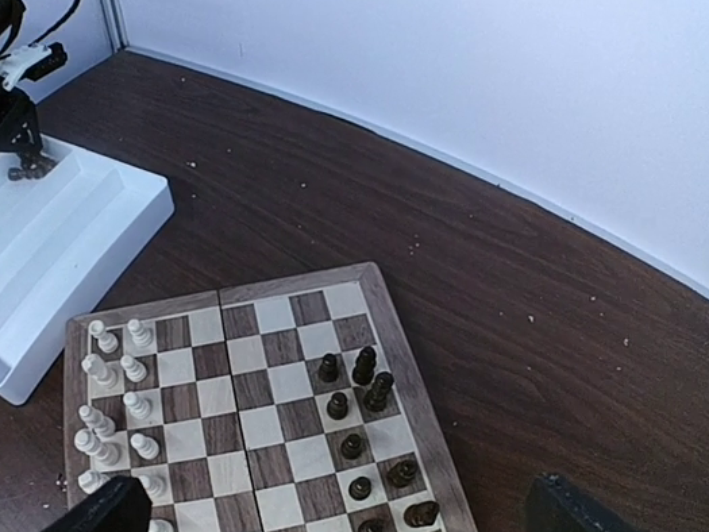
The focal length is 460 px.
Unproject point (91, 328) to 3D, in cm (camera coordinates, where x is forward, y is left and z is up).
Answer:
(31.6, 20.5, -4.9)

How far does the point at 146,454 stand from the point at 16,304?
0.230 m

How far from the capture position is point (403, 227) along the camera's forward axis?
1.570ft

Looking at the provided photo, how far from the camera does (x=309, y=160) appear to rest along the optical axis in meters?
0.531

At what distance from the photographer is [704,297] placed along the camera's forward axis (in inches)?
18.26

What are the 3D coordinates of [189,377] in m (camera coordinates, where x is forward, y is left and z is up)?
(0.332, 0.127, -0.086)

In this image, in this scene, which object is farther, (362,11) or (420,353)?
(362,11)

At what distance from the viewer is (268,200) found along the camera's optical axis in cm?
48.6

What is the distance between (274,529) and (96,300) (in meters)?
0.265

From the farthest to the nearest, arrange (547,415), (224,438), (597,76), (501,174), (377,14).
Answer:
(501,174) → (377,14) → (597,76) → (547,415) → (224,438)

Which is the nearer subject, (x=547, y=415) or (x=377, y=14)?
(x=547, y=415)

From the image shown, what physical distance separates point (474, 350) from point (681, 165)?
1.037 ft

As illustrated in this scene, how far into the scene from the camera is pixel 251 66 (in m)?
0.635

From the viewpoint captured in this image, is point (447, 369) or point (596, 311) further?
point (596, 311)

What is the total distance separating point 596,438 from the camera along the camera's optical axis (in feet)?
1.155

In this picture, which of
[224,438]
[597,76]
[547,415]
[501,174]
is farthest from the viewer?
[501,174]

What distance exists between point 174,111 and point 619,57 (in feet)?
1.822

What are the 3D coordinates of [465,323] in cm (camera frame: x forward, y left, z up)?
(41.4, -10.2, -5.3)

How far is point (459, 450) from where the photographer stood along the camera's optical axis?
342 mm

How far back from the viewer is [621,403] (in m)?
0.374

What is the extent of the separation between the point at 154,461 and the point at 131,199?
0.299m

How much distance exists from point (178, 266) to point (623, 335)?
457 mm

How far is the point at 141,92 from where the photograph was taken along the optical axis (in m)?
0.608
